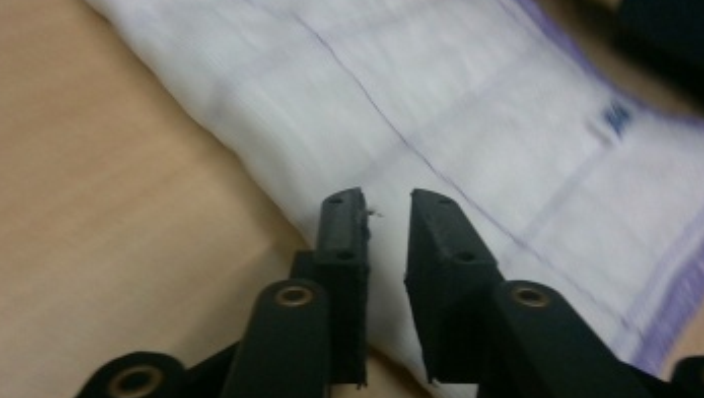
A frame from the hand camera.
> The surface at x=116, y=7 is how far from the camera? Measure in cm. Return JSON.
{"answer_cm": 15.2}
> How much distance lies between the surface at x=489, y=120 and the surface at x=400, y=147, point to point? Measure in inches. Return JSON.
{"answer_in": 1.7}
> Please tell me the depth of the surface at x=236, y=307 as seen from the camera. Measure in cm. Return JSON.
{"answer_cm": 11.2}
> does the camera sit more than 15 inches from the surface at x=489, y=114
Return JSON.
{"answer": false}
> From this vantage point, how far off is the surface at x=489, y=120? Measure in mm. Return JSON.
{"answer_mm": 162}
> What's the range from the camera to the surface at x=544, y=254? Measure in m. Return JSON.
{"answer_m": 0.127}
